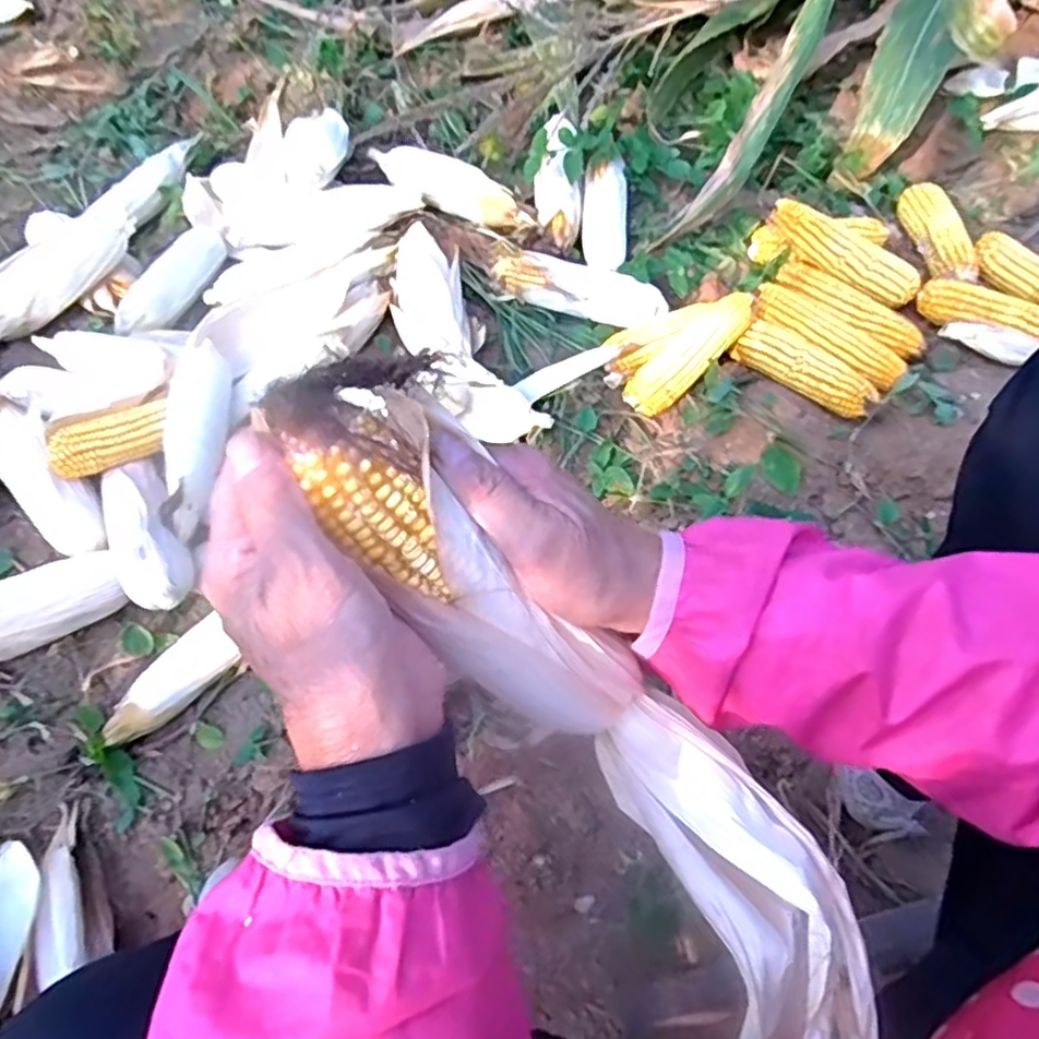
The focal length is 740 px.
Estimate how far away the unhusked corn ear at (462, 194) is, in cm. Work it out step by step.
Endpoints: (369, 149), (536, 224)
Actual span ≈ 23.1 cm
Apparent span = √((536 - 369)² + (224 - 149)²) = 183 px
Distance = focal length · actual span / apparent span = 740 · 23.1 / 183 = 93.4 cm
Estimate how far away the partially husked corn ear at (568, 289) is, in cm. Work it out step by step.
Endpoints: (489, 268), (668, 313)
Actual span ≈ 21.6 cm
Apparent span = √((668 - 489)² + (313 - 268)²) = 185 px
Distance = focal length · actual span / apparent span = 740 · 21.6 / 185 = 86.4 cm
